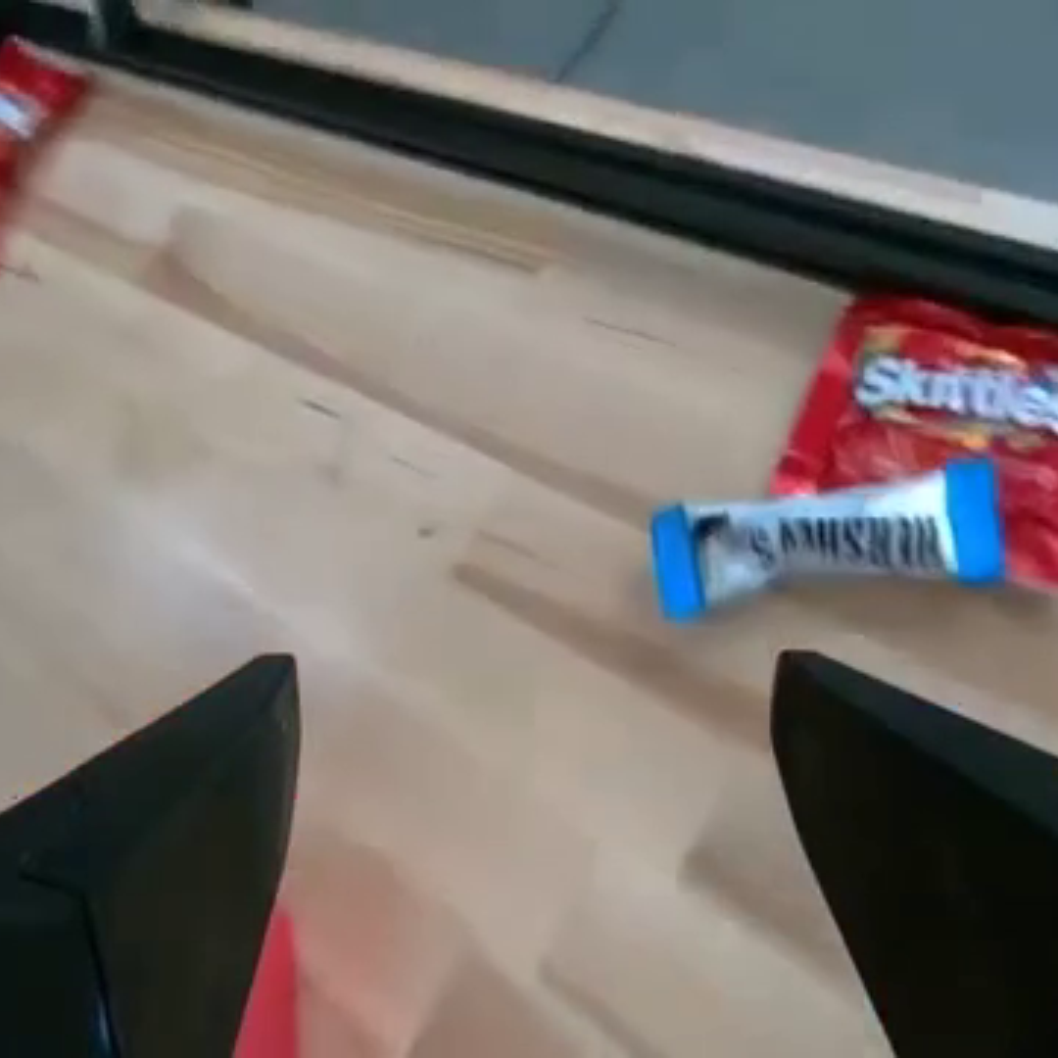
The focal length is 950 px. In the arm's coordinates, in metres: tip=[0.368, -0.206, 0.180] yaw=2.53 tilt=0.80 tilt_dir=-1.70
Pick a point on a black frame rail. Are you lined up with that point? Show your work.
Black frame rail: pixel (677, 171)
Going straight down, the gripper lands at: (782, 790)
Offset right in the picture ≈ -0.010 m
Offset up in the picture ≈ 0.199 m
Picture right, in the arm's axes = (cos(yaw), sin(yaw)) = (cos(2.53), sin(2.53)) = (-0.819, 0.574)
Picture up, in the arm's axes = (-sin(yaw), cos(yaw)) = (-0.574, -0.819)
Move = offset right × picture right + offset up × picture up = -0.010 × (-0.819, 0.574) + 0.199 × (-0.574, -0.819) = (-0.106, -0.169) m
Target = tip + move = (0.368, -0.206) + (-0.106, -0.169) = (0.262, -0.375) m
Length of the move = √((-0.106)² + (-0.169)²) = 0.199 m
Lined up (within 0.02 m)? 0.199 ≥ 0.02, so no
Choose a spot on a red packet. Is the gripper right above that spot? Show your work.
Red packet: pixel (962, 398)
Going straight down, the gripper lands at: (782, 790)
Offset right in the picture ≈ 0.061 m
Offset up in the picture ≈ 0.104 m
Picture right, in the arm's axes = (cos(yaw), sin(yaw)) = (cos(2.53), sin(2.53)) = (-0.819, 0.574)
Picture up, in the arm's axes = (-sin(yaw), cos(yaw)) = (-0.574, -0.819)
Move = offset right × picture right + offset up × picture up = 0.061 × (-0.819, 0.574) + 0.104 × (-0.574, -0.819) = (-0.110, -0.050) m
Target = tip + move = (0.368, -0.206) + (-0.110, -0.050) = (0.258, -0.256) m
Length of the move = √((-0.110)² + (-0.050)²) = 0.121 m
Lined up (within 0.02 m)? 0.121 ≥ 0.02, so no
